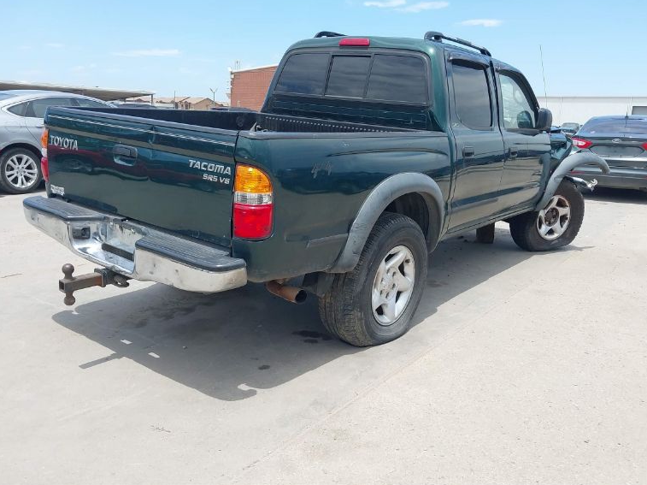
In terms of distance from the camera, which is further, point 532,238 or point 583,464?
point 532,238

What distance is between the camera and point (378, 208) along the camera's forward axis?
3.62 m

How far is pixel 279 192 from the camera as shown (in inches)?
119

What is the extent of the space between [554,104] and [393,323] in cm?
4550

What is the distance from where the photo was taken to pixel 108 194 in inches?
146

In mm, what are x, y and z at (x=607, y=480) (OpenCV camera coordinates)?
(1283, 1074, 2732)

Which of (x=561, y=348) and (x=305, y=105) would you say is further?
(x=305, y=105)

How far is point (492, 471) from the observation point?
9.01 ft

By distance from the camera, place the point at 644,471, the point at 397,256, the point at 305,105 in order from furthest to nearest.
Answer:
the point at 305,105, the point at 397,256, the point at 644,471

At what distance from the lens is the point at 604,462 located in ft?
9.39

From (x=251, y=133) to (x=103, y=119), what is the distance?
1.21 m

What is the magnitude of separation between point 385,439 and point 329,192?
1.33 metres

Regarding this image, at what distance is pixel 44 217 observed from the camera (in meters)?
3.86

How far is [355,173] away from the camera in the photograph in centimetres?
347

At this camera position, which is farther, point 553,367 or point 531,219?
point 531,219

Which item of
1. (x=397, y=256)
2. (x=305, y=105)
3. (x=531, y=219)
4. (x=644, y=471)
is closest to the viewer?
(x=644, y=471)

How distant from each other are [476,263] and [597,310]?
1.58 metres

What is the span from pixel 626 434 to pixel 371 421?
4.31 ft

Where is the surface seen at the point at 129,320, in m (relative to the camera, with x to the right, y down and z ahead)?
(-1.42, 0.57, 4.35)

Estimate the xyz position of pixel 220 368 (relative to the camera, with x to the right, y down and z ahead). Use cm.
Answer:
(-63, 77, 368)

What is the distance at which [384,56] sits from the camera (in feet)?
15.5

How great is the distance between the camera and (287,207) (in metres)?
3.08

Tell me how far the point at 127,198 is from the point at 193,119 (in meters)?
1.95
